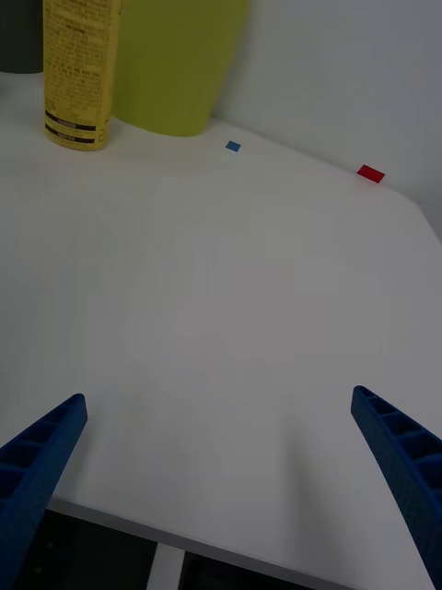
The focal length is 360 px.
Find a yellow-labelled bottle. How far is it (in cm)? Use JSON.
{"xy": [83, 74], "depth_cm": 32.6}
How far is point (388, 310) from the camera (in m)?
0.344
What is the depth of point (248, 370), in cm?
23.8
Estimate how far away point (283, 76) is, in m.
0.560
